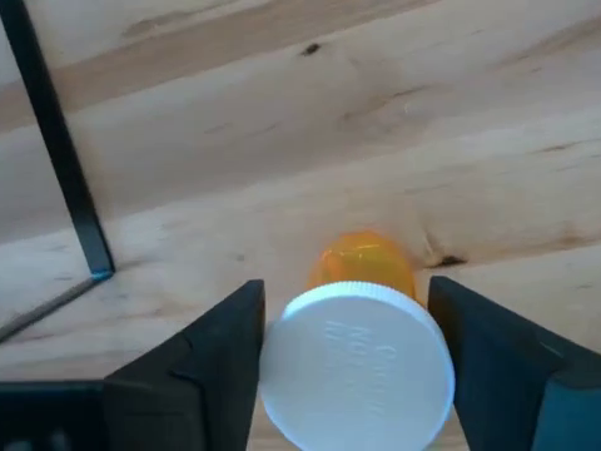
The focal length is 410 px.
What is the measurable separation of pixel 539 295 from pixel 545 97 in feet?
0.234

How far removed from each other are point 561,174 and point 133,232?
0.166 metres

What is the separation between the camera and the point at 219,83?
0.499 ft

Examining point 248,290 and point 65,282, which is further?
point 65,282

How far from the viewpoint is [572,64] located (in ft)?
0.429

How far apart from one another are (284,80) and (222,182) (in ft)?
0.148

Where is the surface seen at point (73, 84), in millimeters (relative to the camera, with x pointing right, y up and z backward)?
(-90, 56, -162)

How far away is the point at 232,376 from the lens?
74 millimetres

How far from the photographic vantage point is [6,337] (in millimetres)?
195

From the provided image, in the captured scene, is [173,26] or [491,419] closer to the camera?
[491,419]

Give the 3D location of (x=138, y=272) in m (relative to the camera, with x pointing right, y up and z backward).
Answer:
(-0.069, -0.020, -0.175)

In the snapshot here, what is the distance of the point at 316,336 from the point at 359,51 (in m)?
0.103

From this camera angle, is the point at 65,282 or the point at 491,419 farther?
the point at 65,282

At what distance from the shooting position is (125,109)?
0.161m

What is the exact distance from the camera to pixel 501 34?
0.133 m

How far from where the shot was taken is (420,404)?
0.274ft

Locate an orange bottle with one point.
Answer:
[366,261]

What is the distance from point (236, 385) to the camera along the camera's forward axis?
0.252 ft
